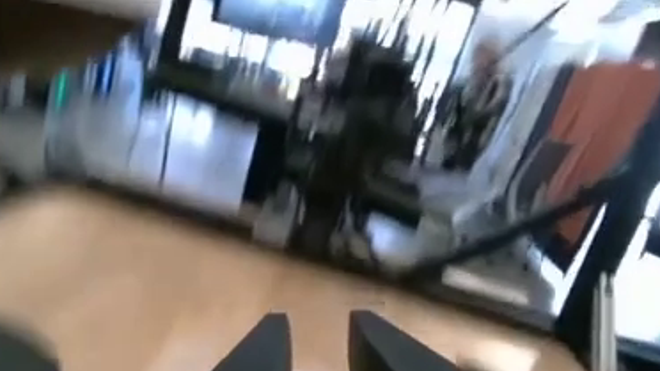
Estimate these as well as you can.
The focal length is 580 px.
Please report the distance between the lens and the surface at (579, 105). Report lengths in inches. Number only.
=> 146.1
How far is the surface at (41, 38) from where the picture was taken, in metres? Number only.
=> 0.228
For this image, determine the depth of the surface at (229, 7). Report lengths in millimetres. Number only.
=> 1230
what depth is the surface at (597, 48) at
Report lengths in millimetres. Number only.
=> 3705
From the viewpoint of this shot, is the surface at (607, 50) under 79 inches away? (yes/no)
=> no
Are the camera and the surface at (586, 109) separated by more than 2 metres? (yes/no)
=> yes
